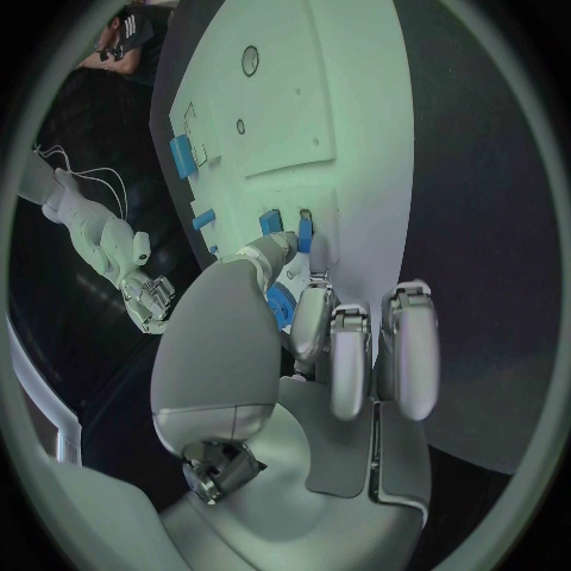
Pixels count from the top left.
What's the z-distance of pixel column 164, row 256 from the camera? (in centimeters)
93.2 centimeters.
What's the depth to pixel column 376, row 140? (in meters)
0.074 meters.
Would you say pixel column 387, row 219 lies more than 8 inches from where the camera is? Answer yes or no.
No.
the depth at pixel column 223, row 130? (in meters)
0.143 meters.
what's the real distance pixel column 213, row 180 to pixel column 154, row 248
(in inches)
40.2 inches.
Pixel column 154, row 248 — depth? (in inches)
33.6 inches.
